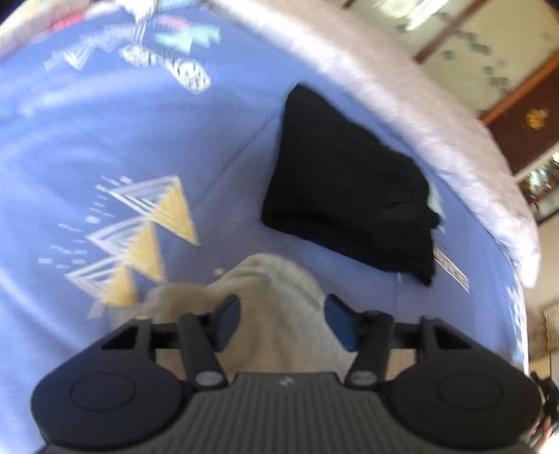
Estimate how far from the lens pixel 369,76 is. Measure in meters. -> The camera is 0.487 m from pixel 369,76.
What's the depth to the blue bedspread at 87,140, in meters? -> Around 0.181 m.
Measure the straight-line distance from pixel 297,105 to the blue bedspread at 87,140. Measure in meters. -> I get 0.271 m.
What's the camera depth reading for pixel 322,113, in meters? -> It's about 0.321 m away.
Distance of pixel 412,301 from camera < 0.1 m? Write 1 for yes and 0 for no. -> 0
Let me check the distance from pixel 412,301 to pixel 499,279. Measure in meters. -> Estimated: 0.487 m.
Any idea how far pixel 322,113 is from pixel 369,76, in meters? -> 0.299 m or so.
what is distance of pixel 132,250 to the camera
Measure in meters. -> Approximately 0.175 m.
